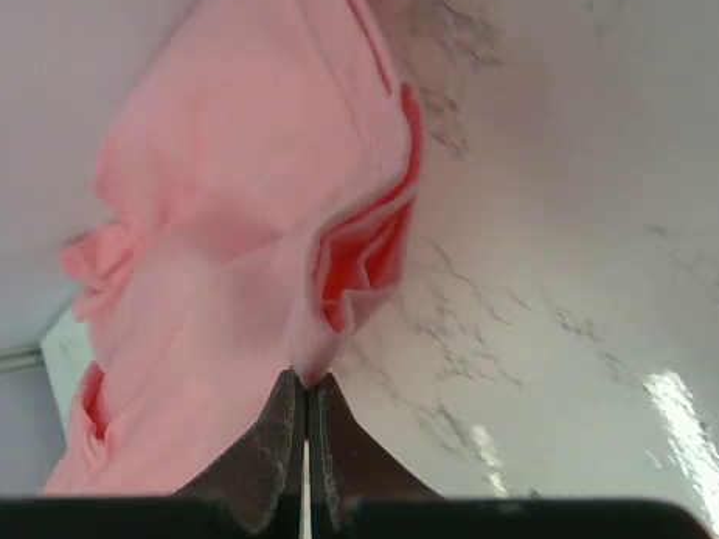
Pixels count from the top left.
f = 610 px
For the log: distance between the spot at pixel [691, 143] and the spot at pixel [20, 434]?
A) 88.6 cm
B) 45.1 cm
A
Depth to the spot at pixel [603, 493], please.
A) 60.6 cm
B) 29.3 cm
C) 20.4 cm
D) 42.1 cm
B
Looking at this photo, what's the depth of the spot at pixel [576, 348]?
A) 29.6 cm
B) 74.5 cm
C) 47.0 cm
A
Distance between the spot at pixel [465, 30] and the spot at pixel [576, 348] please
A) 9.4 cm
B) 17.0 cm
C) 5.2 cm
B
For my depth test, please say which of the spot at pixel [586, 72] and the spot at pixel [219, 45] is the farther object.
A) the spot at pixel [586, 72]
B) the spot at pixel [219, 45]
B
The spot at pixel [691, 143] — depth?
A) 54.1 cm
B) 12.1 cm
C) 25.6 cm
C
